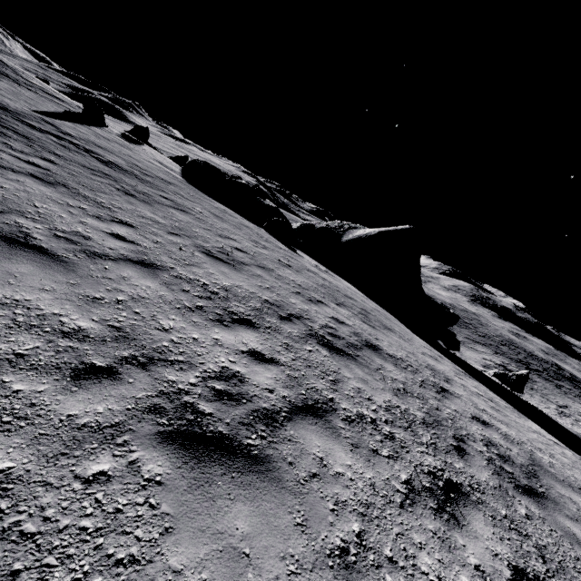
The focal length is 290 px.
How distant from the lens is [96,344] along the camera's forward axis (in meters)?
3.32

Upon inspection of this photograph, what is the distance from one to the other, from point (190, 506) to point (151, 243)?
5766 mm

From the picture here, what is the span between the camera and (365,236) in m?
22.7

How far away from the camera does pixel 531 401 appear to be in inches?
1310

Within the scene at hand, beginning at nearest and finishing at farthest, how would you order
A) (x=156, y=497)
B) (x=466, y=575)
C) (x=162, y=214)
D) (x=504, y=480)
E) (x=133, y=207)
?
(x=156, y=497) → (x=466, y=575) → (x=504, y=480) → (x=133, y=207) → (x=162, y=214)

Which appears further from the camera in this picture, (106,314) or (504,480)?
(504,480)

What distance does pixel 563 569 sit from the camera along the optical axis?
371 cm

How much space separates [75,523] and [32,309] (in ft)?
8.17

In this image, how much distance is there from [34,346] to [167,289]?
2.39m

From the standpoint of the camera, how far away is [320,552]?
2.47 m

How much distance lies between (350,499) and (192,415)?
1.91m

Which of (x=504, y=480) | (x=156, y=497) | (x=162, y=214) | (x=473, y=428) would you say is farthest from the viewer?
(x=162, y=214)

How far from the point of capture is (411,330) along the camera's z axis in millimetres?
15492

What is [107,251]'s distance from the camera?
5.42 meters

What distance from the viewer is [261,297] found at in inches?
278

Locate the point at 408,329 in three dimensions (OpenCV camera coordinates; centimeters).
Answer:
(603, 203, 1491)

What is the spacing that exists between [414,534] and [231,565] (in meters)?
2.10

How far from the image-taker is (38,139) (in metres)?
10.1

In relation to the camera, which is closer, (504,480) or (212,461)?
(212,461)

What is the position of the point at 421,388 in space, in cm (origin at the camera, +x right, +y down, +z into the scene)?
(313, 235, 694)

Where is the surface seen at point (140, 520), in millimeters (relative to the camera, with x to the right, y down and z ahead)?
(-1078, 1651, 2084)

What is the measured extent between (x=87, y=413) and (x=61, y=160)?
33.0 feet

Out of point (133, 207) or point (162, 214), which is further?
point (162, 214)
